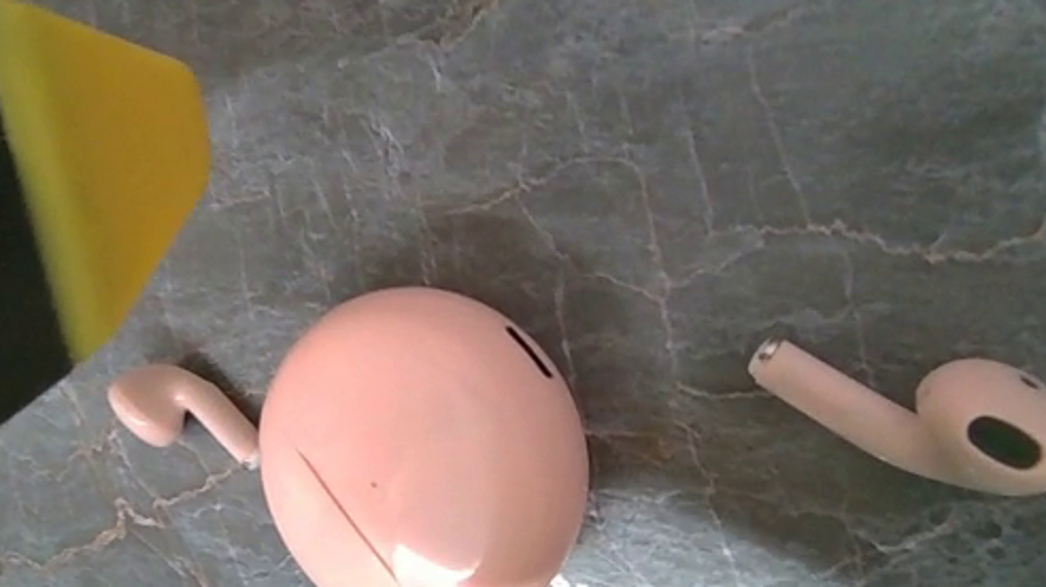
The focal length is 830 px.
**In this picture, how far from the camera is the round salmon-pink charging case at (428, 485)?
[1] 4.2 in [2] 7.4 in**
[1] 4.2 in

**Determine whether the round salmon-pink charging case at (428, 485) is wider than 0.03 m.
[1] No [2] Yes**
[2] Yes

